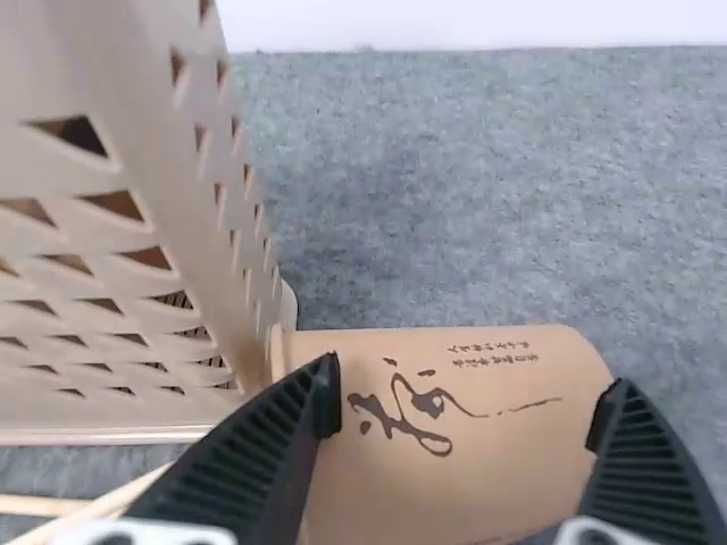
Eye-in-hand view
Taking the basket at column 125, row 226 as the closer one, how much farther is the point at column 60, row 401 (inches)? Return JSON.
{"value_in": 2.6}
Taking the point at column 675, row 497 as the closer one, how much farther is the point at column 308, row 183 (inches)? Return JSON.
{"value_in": 6.6}
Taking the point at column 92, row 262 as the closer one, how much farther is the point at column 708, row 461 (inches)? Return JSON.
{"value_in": 2.5}
